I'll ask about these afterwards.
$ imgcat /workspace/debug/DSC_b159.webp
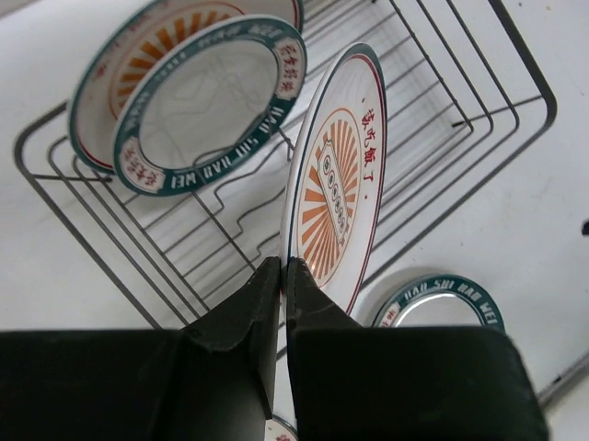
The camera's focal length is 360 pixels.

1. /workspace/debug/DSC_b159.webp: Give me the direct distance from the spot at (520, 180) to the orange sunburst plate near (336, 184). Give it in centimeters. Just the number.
37.7
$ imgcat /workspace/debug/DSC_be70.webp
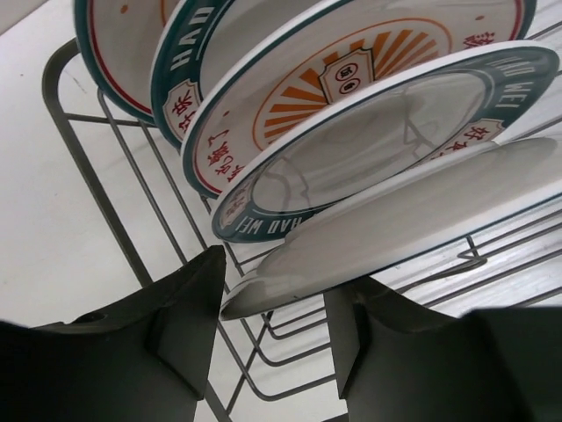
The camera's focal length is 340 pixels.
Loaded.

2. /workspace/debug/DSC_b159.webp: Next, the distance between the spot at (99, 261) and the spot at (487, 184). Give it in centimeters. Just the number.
46.6
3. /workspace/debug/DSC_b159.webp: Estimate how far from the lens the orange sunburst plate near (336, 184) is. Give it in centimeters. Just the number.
20.9
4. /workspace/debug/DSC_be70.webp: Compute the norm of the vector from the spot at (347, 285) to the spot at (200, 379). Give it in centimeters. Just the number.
5.6
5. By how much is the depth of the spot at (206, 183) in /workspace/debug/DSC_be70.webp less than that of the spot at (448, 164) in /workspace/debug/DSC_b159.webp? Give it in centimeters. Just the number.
26.7
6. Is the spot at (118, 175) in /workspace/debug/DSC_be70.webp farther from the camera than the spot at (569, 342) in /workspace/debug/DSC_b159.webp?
no
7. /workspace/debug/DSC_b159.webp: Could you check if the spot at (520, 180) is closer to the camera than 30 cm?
no
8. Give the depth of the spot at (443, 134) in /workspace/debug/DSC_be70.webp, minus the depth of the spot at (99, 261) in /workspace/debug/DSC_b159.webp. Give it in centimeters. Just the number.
-17.7
